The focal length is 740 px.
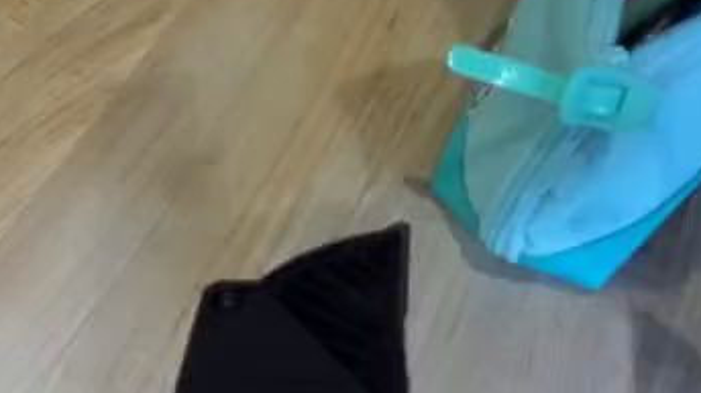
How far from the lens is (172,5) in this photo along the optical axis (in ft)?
1.096

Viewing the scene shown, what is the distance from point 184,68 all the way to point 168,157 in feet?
0.140

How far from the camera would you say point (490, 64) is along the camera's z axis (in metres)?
0.228

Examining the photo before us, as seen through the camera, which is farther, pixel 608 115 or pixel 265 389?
pixel 608 115

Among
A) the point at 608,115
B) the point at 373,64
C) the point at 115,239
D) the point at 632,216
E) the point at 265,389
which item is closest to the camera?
the point at 265,389

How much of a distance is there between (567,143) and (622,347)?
9.0 centimetres

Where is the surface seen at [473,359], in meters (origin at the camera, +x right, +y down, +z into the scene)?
(0.045, 0.059, 0.266)

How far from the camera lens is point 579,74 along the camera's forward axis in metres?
0.216

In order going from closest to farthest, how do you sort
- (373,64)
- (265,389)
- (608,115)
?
(265,389)
(608,115)
(373,64)

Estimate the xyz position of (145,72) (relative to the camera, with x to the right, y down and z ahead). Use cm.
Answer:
(-8.5, -5.2, 31.9)

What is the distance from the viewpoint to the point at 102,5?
33.3 centimetres

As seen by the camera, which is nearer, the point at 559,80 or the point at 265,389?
the point at 265,389

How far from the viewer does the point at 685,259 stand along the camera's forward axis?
283 millimetres

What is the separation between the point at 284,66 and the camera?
0.321 meters

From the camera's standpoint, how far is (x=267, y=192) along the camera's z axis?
0.295 m

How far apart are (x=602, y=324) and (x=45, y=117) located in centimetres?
23.3

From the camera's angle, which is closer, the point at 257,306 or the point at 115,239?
the point at 257,306

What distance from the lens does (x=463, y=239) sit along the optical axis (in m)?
0.287

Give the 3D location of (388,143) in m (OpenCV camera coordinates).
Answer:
(0.016, -0.022, 0.305)

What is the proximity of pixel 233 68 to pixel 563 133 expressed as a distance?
0.153 meters

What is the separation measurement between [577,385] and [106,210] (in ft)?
0.617

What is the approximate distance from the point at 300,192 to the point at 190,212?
0.140ft

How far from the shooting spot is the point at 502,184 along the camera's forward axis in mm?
244
